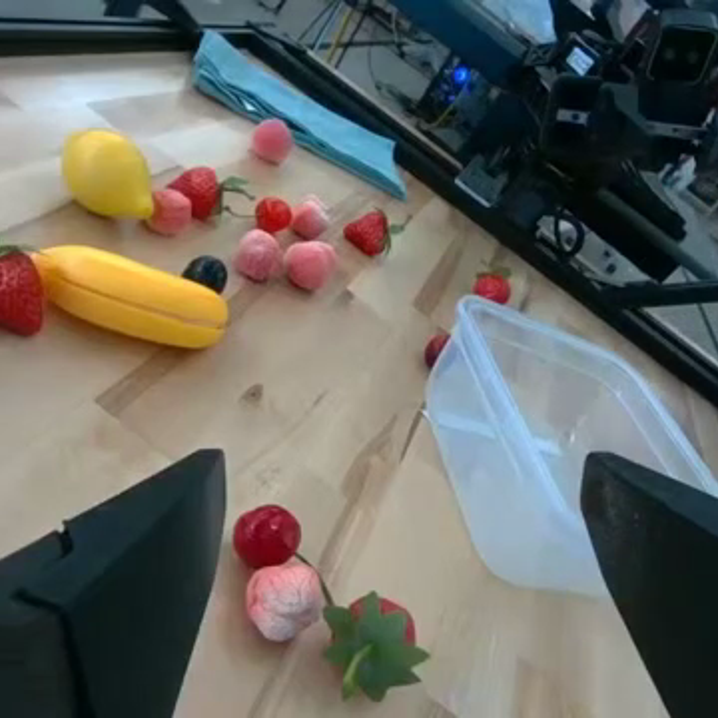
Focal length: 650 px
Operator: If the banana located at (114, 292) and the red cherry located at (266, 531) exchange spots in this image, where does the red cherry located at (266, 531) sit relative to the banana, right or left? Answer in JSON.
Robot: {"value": "left"}
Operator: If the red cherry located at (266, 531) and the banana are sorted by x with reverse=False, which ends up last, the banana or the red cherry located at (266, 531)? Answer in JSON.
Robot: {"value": "the red cherry"}
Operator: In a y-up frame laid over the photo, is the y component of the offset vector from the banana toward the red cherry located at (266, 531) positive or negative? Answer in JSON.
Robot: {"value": "negative"}
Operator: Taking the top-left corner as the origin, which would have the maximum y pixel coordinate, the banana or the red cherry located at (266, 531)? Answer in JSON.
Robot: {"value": "the red cherry"}
